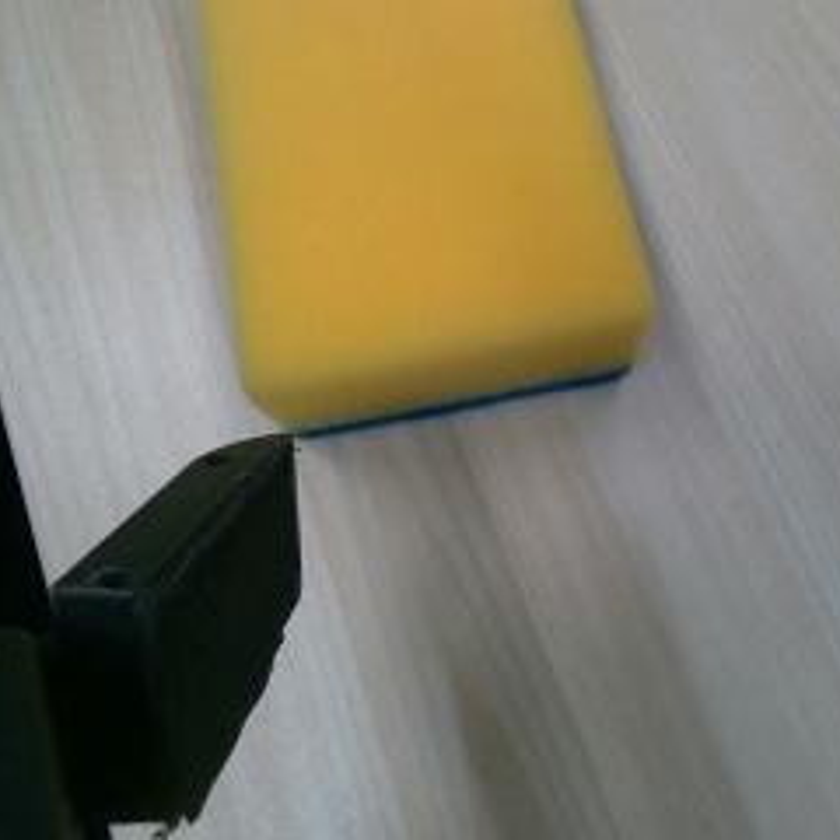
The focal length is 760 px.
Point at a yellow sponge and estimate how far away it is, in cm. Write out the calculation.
Location: (442, 288)
Opposite edges: (224, 220), (617, 177)
Size in the image = sqrt((617 - 224)^2 + (220 - 177)^2) = 395 px
Actual size ≈ 6.8 cm
Distance from the camera = focal length * actual size / size in the image = 760 * 6.8 / 395 = 13.1 cm
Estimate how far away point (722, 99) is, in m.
0.17
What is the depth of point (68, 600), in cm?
6.2
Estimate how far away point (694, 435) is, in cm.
15.5
